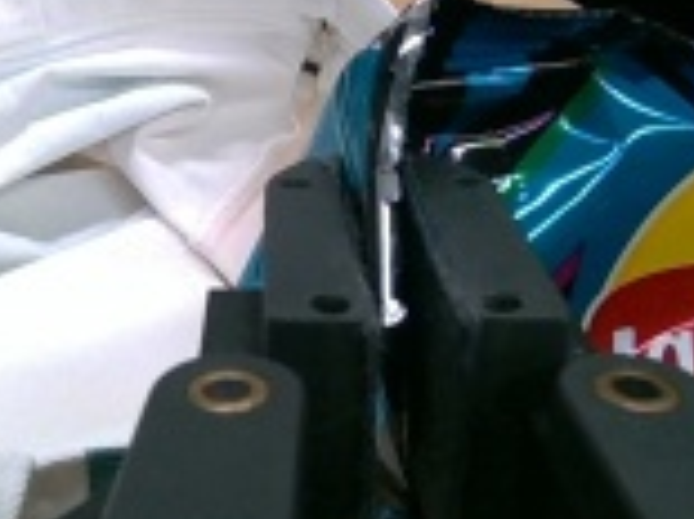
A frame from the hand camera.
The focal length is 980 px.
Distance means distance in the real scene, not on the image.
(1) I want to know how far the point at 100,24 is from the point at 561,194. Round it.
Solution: 24 cm.
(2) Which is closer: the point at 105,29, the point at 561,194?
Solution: The point at 561,194.
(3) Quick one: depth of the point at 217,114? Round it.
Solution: 36 cm.
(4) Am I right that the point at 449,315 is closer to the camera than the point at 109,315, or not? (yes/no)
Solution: Yes.
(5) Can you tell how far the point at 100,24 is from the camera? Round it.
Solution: 34 cm.
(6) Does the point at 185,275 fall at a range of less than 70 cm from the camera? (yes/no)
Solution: Yes.
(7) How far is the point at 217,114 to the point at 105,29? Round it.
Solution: 5 cm.
